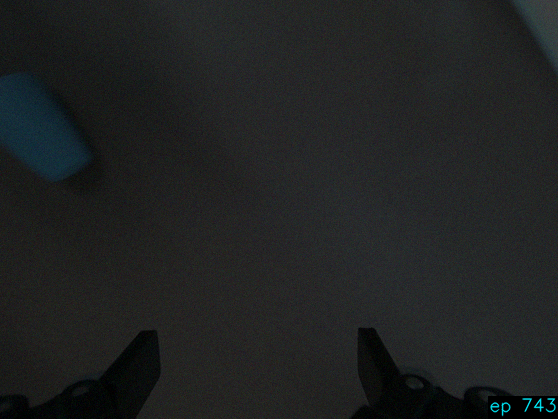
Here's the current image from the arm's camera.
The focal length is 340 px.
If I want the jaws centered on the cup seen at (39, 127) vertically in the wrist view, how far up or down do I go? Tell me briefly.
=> Looks like 5.0 in up.
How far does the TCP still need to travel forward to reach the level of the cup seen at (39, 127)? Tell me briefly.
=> Around 8.2 in to go.
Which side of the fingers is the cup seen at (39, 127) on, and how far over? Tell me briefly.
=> Should be 9.6 in left.
